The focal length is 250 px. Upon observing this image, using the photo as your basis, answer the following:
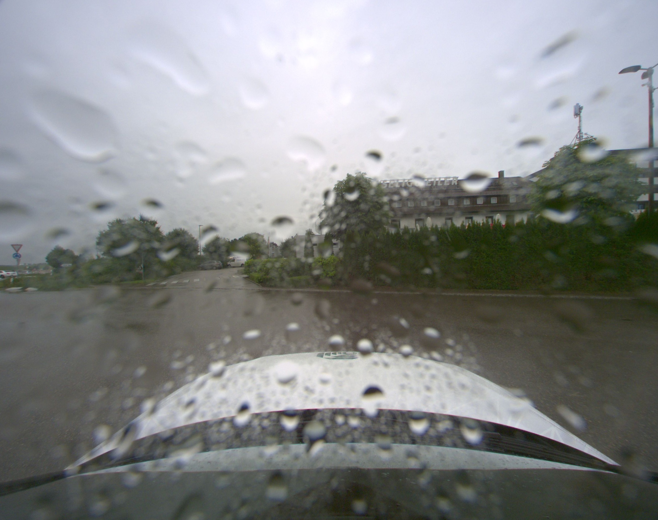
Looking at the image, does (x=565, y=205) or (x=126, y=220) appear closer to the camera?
(x=565, y=205)

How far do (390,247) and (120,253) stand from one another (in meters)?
24.9

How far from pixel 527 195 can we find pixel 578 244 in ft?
16.7

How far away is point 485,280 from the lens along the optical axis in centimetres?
1058

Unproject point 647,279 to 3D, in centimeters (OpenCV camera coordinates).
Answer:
(1094, 73, 856)

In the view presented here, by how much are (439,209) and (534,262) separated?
2442cm

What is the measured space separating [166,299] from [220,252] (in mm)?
41420

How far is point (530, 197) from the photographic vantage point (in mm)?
13217

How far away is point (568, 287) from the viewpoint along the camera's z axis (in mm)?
9466

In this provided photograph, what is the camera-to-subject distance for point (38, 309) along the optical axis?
32.6ft

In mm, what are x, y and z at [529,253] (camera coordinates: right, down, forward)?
(7901, -205, 9946)

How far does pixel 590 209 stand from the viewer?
10766 mm

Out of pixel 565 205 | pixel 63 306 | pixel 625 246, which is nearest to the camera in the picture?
pixel 625 246

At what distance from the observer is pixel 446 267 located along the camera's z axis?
10976mm

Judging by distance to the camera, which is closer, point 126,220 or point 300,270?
point 300,270

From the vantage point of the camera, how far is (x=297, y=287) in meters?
14.1

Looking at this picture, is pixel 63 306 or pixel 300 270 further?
pixel 300 270

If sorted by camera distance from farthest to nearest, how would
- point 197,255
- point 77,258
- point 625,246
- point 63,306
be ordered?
point 77,258, point 197,255, point 63,306, point 625,246

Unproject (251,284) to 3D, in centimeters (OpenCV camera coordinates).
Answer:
(-540, 169, 1611)

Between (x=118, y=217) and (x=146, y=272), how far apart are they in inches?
356

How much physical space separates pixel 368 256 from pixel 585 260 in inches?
329

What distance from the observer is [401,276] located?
39.3 feet

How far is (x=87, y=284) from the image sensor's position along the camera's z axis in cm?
1970
